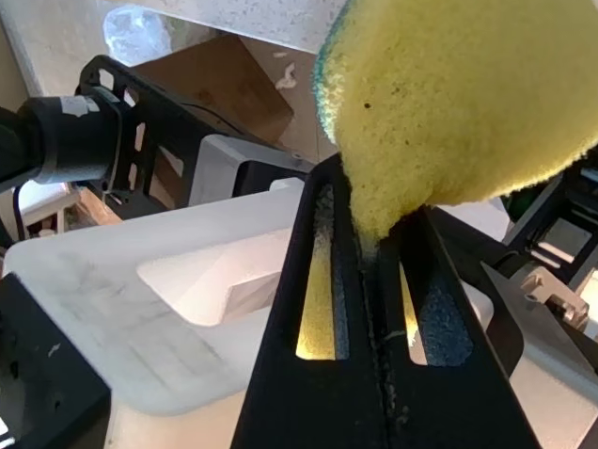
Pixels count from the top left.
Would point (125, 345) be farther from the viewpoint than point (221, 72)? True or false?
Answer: False.
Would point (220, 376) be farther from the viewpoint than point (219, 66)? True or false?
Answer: False.
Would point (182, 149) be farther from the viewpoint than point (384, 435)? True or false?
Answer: True.
